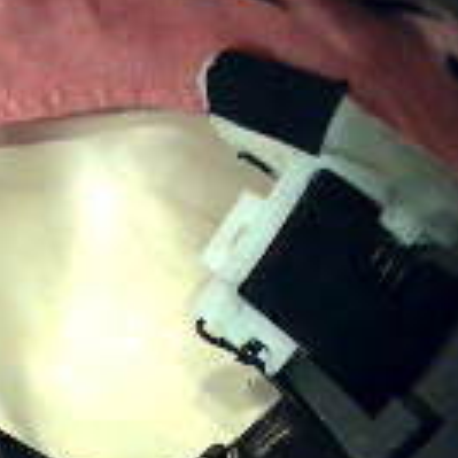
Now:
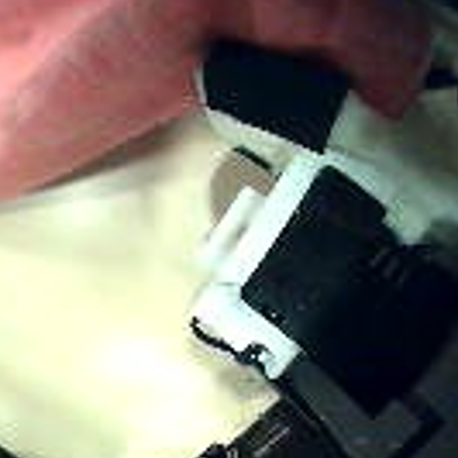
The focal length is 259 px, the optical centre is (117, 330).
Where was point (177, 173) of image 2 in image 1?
moved
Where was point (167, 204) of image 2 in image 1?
moved
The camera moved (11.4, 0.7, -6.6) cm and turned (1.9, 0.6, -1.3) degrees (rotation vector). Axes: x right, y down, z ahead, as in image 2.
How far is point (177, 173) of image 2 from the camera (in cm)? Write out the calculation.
Same point in image 1: it moved, so can't triangulate
Depth ≈ 8.1 cm
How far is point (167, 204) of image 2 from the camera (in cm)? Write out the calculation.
Same point in image 1: it moved, so can't triangulate
Depth ≈ 8.8 cm
